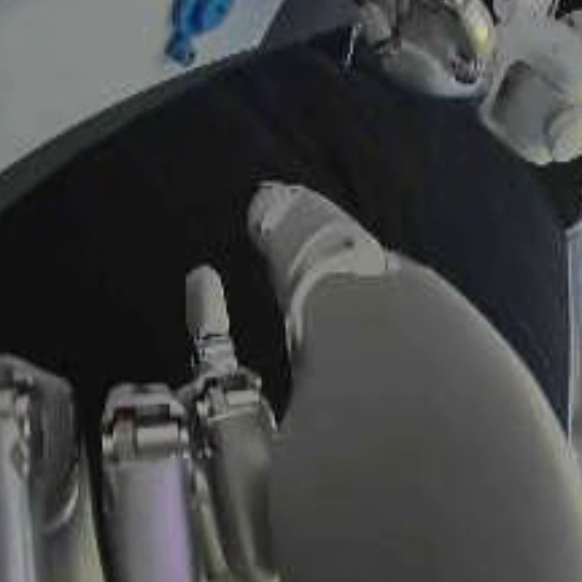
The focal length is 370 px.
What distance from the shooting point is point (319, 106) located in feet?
4.028

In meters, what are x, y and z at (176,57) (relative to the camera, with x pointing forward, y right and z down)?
(0.287, -0.098, -0.162)

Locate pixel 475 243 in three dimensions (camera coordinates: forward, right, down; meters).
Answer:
(1.525, 0.829, -0.187)

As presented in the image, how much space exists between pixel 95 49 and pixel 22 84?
0.185 feet

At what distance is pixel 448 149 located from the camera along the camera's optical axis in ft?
5.443

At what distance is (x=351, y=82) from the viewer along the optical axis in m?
1.397

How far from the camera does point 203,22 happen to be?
265 millimetres

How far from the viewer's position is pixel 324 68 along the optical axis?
1.332 meters

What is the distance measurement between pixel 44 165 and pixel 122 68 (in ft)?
0.283

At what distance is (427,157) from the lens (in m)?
1.516

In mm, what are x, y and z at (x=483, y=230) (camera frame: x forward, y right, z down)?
(1605, 918, -253)

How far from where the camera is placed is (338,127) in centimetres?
124.4

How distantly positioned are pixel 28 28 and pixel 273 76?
109.9 cm

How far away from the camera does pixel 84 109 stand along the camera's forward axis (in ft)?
0.816

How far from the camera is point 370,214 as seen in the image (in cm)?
118.8

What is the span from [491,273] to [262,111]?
1166mm
